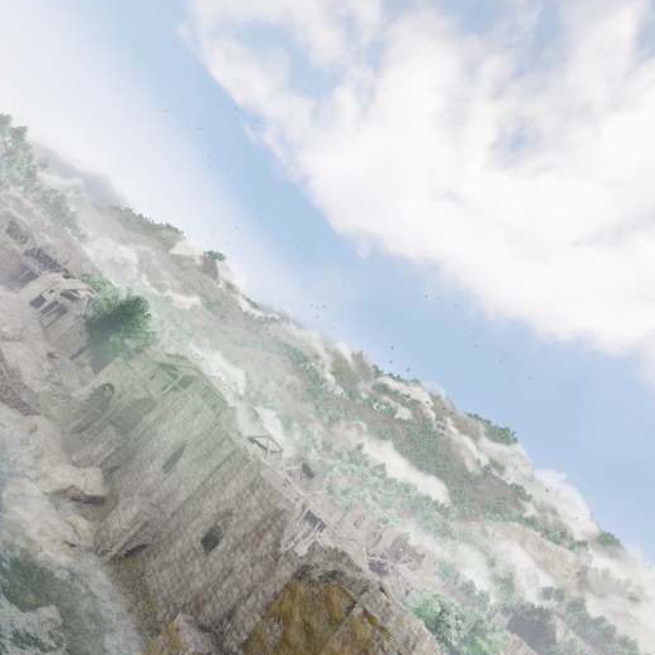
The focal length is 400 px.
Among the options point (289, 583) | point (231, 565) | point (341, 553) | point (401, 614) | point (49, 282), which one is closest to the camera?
point (289, 583)

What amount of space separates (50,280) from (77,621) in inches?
2549

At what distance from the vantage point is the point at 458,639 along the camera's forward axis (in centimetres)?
5022

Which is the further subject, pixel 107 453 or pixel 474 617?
pixel 474 617

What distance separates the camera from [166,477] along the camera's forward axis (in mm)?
31417

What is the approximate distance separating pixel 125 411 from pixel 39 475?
10.3 m

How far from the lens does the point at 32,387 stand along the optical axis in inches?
1533

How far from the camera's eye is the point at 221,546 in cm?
2584

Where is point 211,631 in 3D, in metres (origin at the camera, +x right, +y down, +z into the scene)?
(-6.41, 16.57, 22.35)

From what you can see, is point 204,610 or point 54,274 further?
point 54,274

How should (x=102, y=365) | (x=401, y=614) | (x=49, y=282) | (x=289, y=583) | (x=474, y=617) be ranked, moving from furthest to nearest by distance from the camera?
(x=49, y=282), (x=102, y=365), (x=474, y=617), (x=401, y=614), (x=289, y=583)

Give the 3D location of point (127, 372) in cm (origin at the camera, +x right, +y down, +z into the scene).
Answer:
(-2119, 477, 4135)

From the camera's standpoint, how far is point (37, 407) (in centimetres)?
3553

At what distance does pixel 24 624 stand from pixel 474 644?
5115 cm

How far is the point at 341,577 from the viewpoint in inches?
1055

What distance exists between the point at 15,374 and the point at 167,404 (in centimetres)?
1424

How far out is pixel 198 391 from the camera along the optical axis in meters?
52.1

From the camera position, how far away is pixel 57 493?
2786 centimetres

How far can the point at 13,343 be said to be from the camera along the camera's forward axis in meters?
44.2

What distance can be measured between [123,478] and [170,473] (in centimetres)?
502

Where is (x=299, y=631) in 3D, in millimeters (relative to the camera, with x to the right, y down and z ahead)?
(-1502, 15361, 21014)

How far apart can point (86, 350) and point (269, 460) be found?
3470 cm

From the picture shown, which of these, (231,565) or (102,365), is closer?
(231,565)
